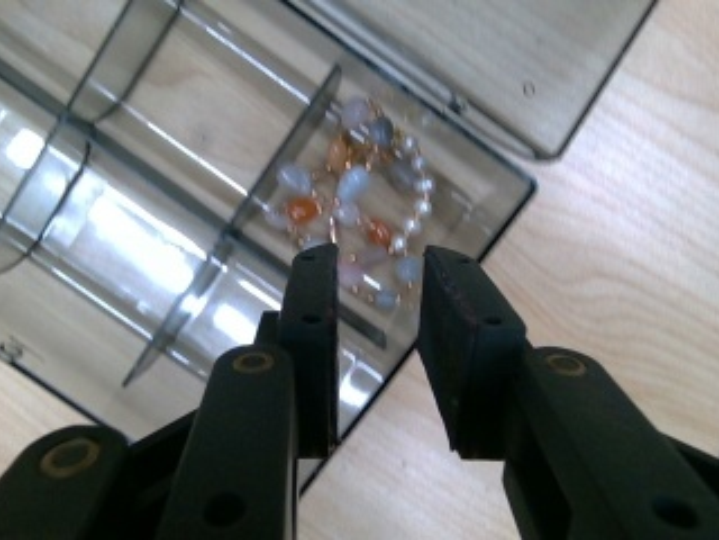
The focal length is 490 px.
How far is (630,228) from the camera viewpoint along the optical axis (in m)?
0.17

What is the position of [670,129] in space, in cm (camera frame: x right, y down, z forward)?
(10.3, -4.7, 16.5)

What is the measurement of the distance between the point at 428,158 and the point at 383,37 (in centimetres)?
4.2

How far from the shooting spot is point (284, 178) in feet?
0.54

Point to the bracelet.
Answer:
[353,185]

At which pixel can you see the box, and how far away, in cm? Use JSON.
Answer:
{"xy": [10, 190], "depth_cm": 16.8}

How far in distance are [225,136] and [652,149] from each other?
14.3cm

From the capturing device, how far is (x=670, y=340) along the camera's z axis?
175mm

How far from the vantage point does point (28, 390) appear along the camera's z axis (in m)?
0.18

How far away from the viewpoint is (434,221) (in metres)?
0.17

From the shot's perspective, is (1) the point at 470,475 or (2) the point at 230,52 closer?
(2) the point at 230,52

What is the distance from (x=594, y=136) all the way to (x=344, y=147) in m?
0.08

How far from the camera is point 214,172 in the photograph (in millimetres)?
165

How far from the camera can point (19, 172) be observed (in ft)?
0.55

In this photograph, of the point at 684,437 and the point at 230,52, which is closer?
the point at 230,52

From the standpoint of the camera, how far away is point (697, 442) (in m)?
0.18

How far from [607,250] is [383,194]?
0.261ft

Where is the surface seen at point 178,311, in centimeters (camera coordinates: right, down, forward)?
(-6.5, 1.5, 17.3)
